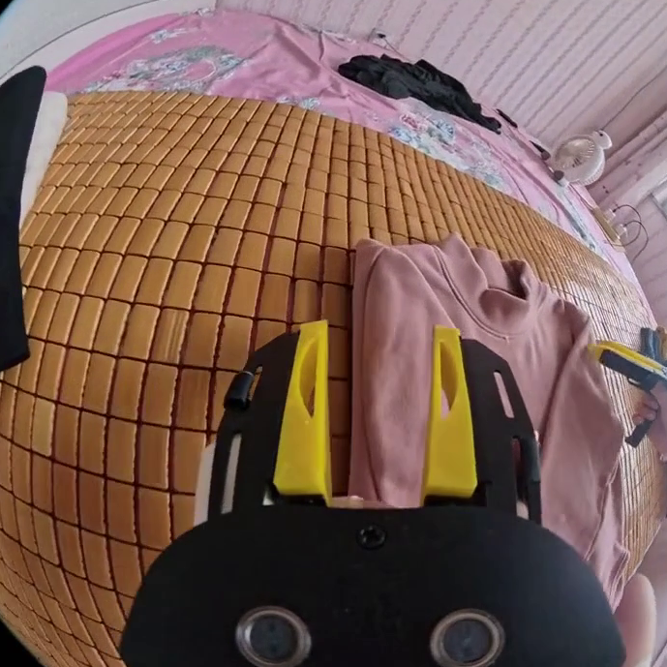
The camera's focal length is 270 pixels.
**Is the spot at x=577, y=444 nearer to the point the photo was taken from than the spot at x=333, y=139?**
yes

**The spot at x=444, y=306 vs the spot at x=257, y=290: is the first one nearer the camera?**
no

**Check the photo: how much farther is the spot at x=318, y=181 than the spot at x=214, y=346? Report lengths in meters. Round it.**
0.12 meters

